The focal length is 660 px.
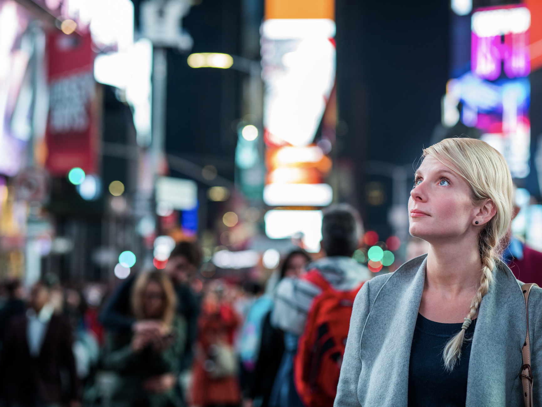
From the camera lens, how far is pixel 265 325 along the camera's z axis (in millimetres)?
6626

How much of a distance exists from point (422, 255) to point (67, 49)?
14026 millimetres

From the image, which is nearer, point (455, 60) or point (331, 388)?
point (331, 388)

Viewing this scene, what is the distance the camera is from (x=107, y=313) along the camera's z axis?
256 inches

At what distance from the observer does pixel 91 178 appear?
36.9 metres

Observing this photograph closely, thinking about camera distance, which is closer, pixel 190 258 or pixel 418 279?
pixel 418 279

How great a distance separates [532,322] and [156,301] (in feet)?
15.1

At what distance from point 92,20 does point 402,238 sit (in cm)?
5618

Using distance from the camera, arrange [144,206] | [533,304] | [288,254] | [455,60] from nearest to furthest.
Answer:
[533,304], [288,254], [144,206], [455,60]

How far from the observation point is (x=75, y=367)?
8597 mm

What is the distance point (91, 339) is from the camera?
12138 mm

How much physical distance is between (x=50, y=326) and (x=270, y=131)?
3340 cm

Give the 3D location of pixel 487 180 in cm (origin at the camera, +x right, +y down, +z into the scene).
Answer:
(86, -9, 261)

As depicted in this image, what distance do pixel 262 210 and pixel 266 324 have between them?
38455 mm

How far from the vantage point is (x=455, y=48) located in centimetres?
3425

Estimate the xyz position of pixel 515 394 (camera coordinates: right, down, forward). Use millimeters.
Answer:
(913, 710, 2437)

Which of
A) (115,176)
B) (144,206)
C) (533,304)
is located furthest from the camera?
(115,176)

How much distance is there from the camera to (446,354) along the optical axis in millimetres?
2499

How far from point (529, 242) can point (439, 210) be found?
66.9 feet

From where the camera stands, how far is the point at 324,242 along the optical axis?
5007mm

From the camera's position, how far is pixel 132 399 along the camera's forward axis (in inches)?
242

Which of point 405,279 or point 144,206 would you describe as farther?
point 144,206

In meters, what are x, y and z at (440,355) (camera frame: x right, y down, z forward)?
(0.66, 0.60, 2.56)
